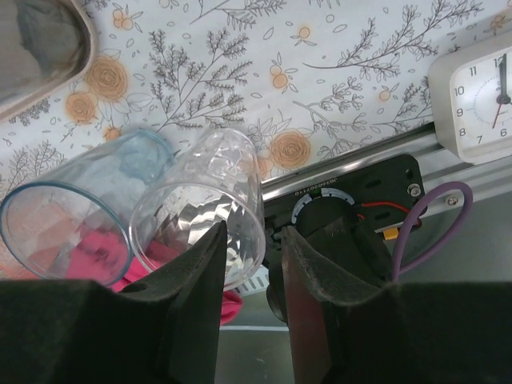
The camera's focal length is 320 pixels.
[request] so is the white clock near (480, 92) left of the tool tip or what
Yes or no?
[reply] no
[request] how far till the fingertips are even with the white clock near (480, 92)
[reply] 13.6 centimeters
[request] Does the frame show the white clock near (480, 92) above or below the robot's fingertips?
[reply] above
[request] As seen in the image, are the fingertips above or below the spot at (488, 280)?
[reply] above
